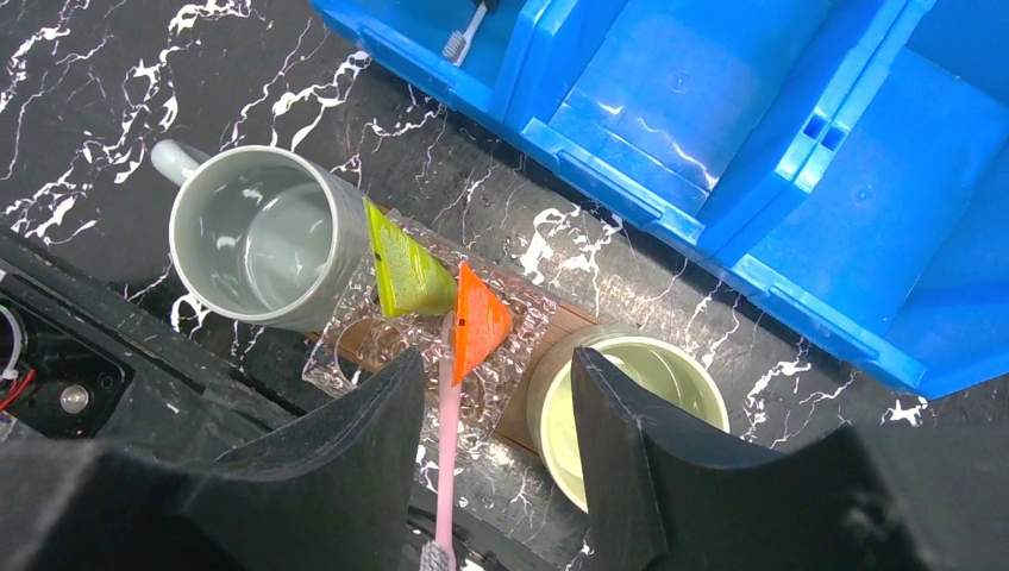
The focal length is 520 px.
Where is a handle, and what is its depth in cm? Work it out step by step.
Position in the image: (176, 159)
Edges: (161, 172), (188, 145)
Apparent size = √((188 - 161)² + (172 - 145)²) = 38 px
Physical size ≈ 2.1 cm
Depth = focal length × physical size / apparent size = 520 × 2.1 / 38 = 28.7 cm
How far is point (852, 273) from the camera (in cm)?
35.7
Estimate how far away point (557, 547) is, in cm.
35.4
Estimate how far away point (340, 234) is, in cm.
26.1
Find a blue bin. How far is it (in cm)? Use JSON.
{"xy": [783, 133], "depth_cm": 28.2}
